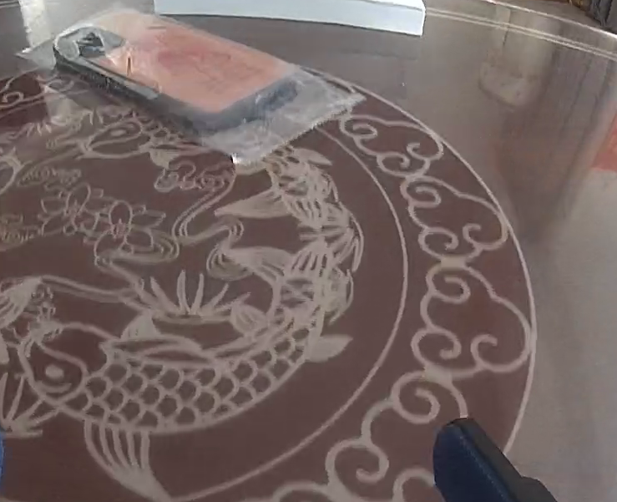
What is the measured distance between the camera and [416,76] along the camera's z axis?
0.319 metres

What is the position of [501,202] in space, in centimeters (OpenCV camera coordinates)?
(9.6, -2.4, 24.1)

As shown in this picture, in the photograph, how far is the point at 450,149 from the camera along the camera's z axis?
0.872 feet

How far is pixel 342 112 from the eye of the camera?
0.279 meters

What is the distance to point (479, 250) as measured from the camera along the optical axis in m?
0.217

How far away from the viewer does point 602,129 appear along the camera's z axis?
12.21 inches

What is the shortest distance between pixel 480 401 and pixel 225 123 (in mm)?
181

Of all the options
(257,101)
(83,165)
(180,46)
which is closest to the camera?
(83,165)

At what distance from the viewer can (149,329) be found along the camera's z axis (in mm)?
174

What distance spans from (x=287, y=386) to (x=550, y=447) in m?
0.097

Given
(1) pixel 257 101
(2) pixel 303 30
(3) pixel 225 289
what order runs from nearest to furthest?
(3) pixel 225 289 < (1) pixel 257 101 < (2) pixel 303 30

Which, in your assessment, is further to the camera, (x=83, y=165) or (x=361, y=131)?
(x=361, y=131)

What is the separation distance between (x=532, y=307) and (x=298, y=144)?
0.444 feet

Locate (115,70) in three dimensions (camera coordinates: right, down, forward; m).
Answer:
(-0.110, -0.108, 0.276)

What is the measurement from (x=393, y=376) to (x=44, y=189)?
176 millimetres

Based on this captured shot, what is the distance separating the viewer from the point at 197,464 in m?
0.144

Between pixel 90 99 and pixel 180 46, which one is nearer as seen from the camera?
pixel 90 99

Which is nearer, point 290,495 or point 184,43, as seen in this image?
point 290,495

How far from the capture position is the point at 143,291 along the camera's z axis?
185 mm

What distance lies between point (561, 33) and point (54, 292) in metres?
0.483

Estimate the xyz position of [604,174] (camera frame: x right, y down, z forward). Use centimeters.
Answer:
(18.2, -4.7, 27.3)

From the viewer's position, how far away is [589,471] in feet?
0.499

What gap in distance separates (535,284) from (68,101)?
26.6 cm
